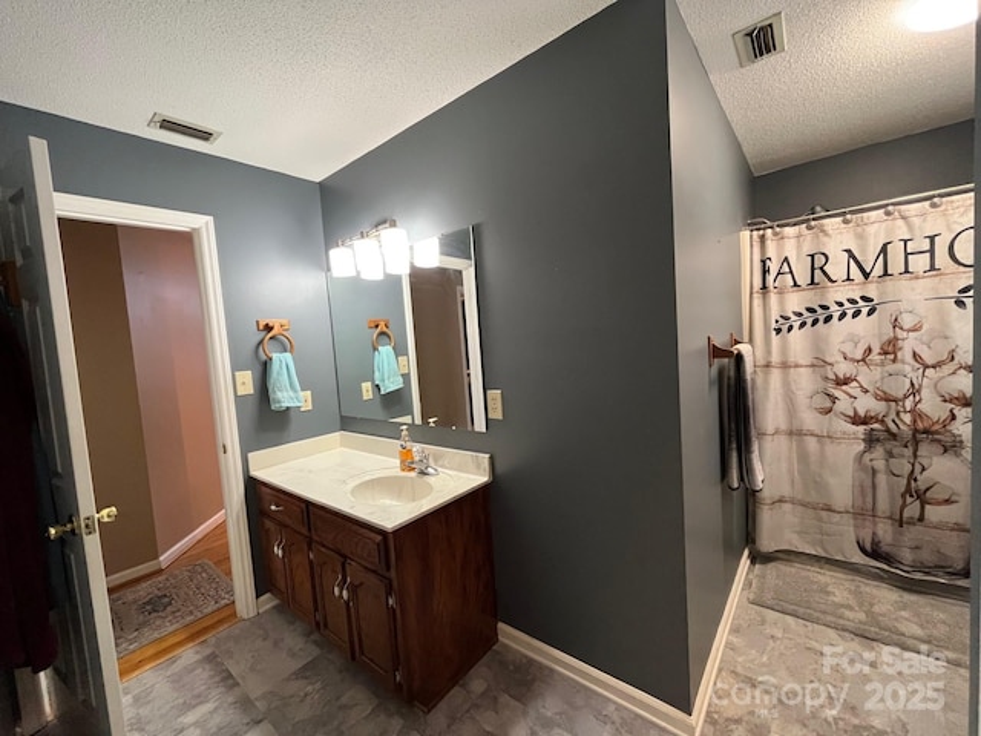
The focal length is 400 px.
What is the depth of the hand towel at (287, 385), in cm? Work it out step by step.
Opposite edges: (278, 352), (287, 409)
True size ≈ 31.3 cm
Size in the image = √((287 − 278)² + (409 − 352)²) = 58 px
Depth = focal length × true size / size in the image = 400 × 31.3 / 58 = 215.9 cm
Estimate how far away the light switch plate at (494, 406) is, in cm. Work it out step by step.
Opposite edges: (494, 389), (495, 420)
True size ≈ 13.4 cm
Size in the image = √((495 − 494)² + (420 − 389)²) = 31 px
Depth = focal length × true size / size in the image = 400 × 13.4 / 31 = 172.9 cm
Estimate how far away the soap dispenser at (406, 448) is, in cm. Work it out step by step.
Opposite edges: (404, 424), (407, 472)
True size ≈ 23.0 cm
Size in the image = √((407 − 404)² + (472 − 424)²) = 48 px
Depth = focal length × true size / size in the image = 400 × 23.0 / 48 = 191.7 cm
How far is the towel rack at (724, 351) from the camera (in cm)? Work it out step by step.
Opposite edges: (707, 343), (742, 343)
True size ≈ 14.0 cm
Size in the image = 742 − 707 = 35 px
Depth = focal length × true size / size in the image = 400 × 14.0 / 35 = 160.0 cm
